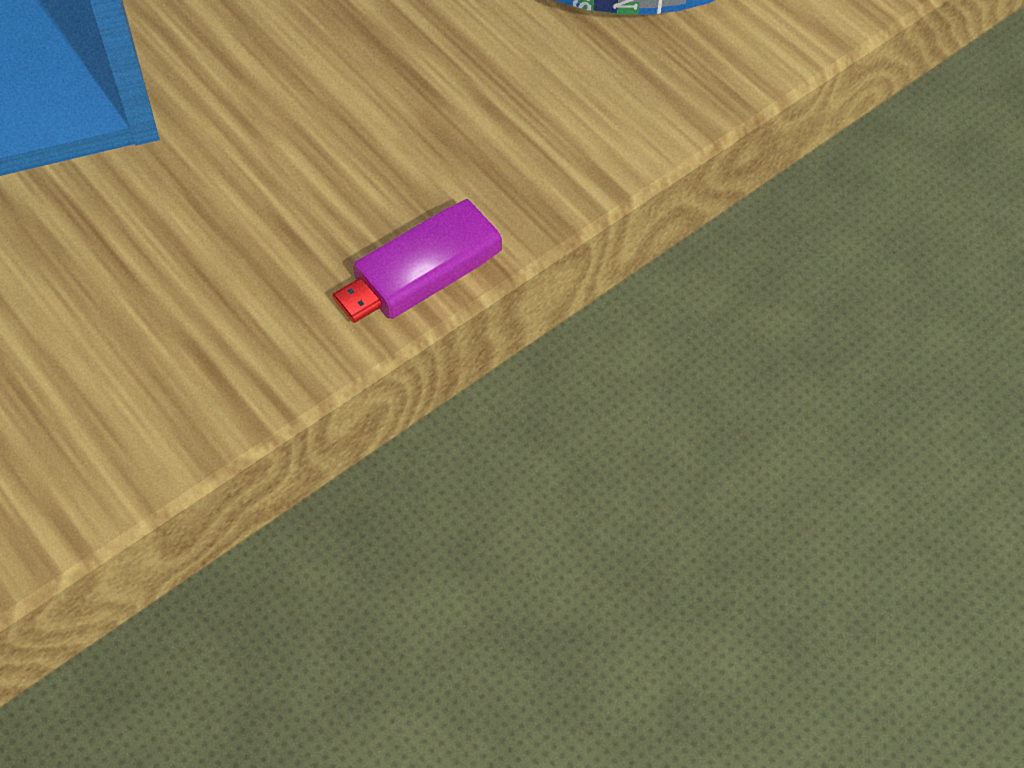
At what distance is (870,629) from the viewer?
112.8 centimetres

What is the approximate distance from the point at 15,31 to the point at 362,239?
97 mm

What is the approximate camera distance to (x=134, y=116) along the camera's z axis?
322mm

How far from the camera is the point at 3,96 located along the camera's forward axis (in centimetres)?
32.9

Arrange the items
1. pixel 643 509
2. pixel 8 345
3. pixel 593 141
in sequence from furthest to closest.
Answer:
pixel 643 509 > pixel 593 141 > pixel 8 345

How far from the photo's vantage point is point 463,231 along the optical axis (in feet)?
1.015

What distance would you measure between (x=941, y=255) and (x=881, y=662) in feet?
1.265

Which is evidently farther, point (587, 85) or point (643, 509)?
point (643, 509)

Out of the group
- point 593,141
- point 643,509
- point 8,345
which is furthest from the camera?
point 643,509

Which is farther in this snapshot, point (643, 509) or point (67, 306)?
point (643, 509)

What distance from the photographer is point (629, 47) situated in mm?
346

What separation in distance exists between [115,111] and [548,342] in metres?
0.937

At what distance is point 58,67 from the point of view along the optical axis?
334mm

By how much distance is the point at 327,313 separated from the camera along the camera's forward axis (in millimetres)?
307

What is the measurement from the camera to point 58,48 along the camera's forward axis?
0.337 metres

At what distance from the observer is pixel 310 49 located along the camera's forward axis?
13.56 inches

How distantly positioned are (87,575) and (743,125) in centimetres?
17.0

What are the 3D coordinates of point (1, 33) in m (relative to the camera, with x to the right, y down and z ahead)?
(-0.115, -0.079, 0.339)

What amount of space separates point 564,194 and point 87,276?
0.102 meters

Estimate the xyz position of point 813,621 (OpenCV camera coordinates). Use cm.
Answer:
(22.7, 17.9, 113.1)

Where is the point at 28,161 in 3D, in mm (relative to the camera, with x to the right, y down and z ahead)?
(-104, -48, 324)
